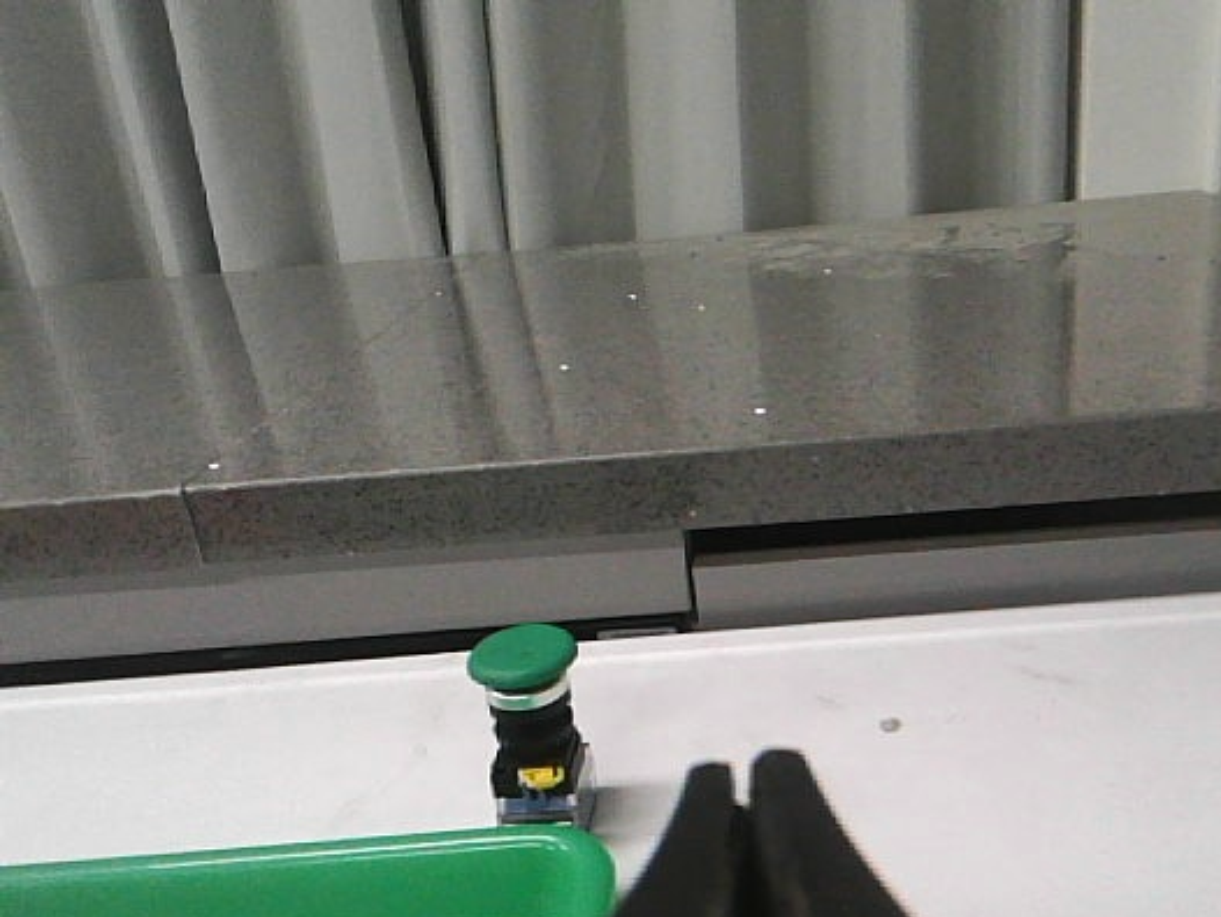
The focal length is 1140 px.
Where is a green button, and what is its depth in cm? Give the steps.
Location: (518, 660)
Edges: (470, 658), (574, 658)
Size in the image = 574 - 470 = 104 px
Actual size ~ 3.6 cm
Depth = focal length * actual size / size in the image = 1140 * 3.6 / 104 = 39.5 cm
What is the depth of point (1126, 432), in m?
0.51
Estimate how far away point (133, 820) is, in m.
0.46
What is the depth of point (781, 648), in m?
0.54
